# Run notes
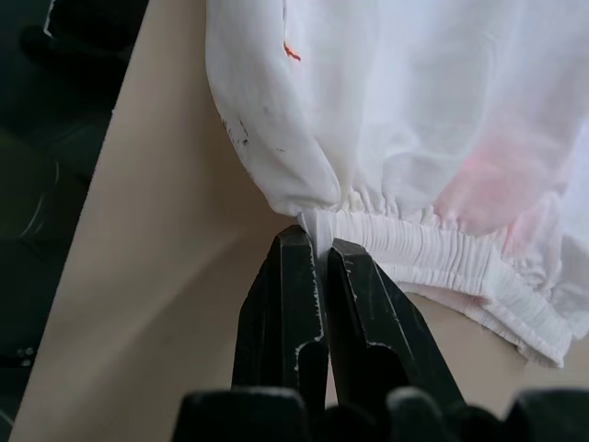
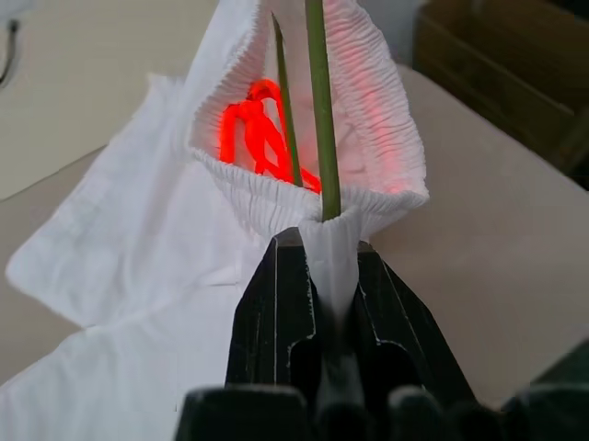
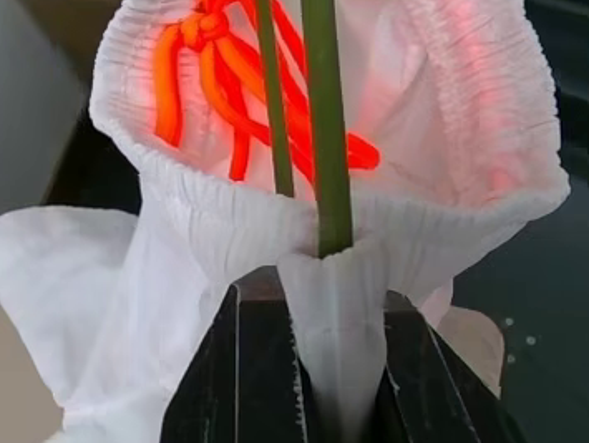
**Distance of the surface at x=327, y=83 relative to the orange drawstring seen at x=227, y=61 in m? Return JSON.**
{"value_m": 0.065}

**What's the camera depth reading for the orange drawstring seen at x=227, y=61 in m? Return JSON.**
{"value_m": 0.135}

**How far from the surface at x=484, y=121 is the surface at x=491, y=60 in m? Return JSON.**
{"value_m": 0.013}

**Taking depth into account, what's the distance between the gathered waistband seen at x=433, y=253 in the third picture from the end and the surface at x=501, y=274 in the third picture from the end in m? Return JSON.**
{"value_m": 0.035}

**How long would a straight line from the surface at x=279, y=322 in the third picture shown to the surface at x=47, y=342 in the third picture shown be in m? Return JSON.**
{"value_m": 0.311}

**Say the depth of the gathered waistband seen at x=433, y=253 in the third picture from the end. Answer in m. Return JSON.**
{"value_m": 0.115}

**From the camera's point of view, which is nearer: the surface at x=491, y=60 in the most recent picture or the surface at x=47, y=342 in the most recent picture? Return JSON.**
{"value": "surface at x=491, y=60 in the most recent picture"}

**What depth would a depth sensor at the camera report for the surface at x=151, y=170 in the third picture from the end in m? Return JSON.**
{"value_m": 0.111}

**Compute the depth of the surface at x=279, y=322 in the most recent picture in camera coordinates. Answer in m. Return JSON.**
{"value_m": 0.071}

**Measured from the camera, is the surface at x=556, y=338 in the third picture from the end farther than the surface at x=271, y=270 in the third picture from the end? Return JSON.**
{"value": true}

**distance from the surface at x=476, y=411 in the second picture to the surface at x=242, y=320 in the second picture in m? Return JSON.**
{"value_m": 0.038}

